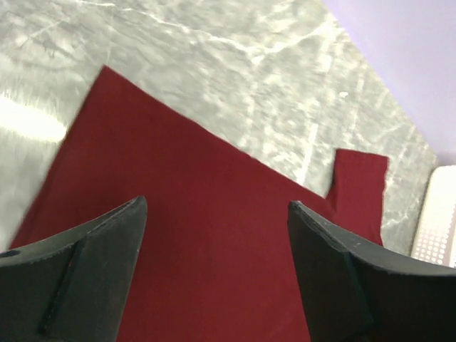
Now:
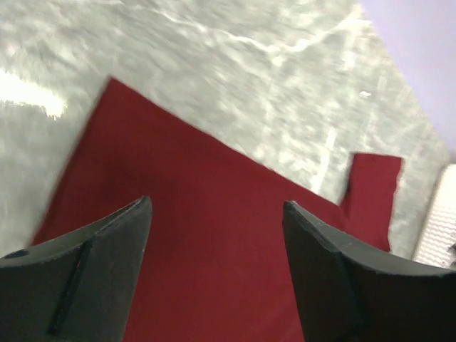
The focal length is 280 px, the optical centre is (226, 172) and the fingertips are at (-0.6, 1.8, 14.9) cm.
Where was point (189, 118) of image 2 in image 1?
[175, 106]
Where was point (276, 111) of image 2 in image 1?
[257, 105]
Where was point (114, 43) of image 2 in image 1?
[107, 39]
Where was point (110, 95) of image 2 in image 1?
[103, 82]
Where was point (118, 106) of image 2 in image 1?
[110, 90]
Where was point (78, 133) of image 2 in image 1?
[73, 116]
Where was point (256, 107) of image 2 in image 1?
[238, 101]
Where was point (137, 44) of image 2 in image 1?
[128, 40]
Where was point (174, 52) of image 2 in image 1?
[161, 48]
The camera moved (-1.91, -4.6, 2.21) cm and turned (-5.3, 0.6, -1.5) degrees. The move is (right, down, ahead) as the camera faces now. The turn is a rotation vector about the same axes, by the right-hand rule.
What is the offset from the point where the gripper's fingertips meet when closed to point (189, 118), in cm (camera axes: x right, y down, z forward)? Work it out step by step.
In image 1: (175, 106)
Lens distortion: small
With the camera's turn undone = (175, 106) rotated by (5.3, -0.6, 1.5) degrees = (173, 76)
Shift in y = 76 - 118 = -42 px
Pixels from centre = 76 - 172 = -96 px
Depth = (focal length * move down - pixels from centre * move ahead) / shift = (280 * (-4.6) - (-96) * 2.21) / (-42) = (-1288 - (-212.16)) / (-42) = -1075.84 / (-42) = 25.6 cm
Right of the camera = (x - centre x) * depth / focal length = (189 - 226) * 25.6 / 280 = -3.4 cm
Down from the camera = (y - centre y) * depth / focal length = (118 - 172) * 25.6 / 280 = -4.9 cm
Offset = (right, down, depth) - fingertips = (-3.4, -4.9, 25.6) - (-0.6, 1.8, 14.9) = (-2.8, -6.7, 10.7) cm
Would the fingertips close on that exact spot? no
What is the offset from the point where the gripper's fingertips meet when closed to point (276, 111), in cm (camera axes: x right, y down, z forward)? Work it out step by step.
In image 1: (257, 105)
Lens distortion: small
With the camera's turn undone = (257, 105) rotated by (5.3, -0.6, 1.5) degrees = (257, 78)
Shift in y = 78 - 111 = -33 px
Pixels from centre = 78 - 172 = -94 px
Depth = (focal length * move down - pixels from centre * move ahead) / shift = (280 * (-4.6) - (-94) * 2.21) / (-33) = (-1288 - (-207.74)) / (-33) = -1080.26 / (-33) = 32.7 cm
Right of the camera = (x - centre x) * depth / focal length = (276 - 226) * 32.7 / 280 = 5.8 cm
Down from the camera = (y - centre y) * depth / focal length = (111 - 172) * 32.7 / 280 = -7.1 cm
Offset = (right, down, depth) - fingertips = (5.8, -7.1, 32.7) - (-0.6, 1.8, 14.9) = (6.4, -8.9, 17.8) cm
Would the fingertips close on that exact spot? no
